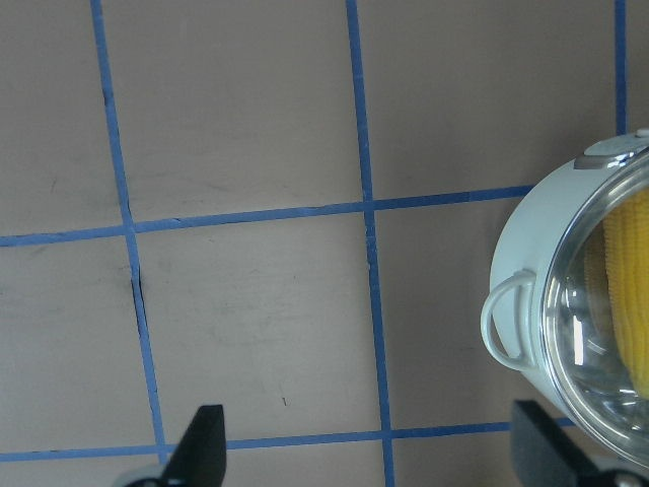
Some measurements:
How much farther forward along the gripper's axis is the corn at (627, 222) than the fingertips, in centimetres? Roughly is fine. 21
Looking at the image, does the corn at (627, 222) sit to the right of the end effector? Yes
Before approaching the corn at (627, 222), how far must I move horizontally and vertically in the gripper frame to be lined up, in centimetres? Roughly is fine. 22 to the right, then 5 up
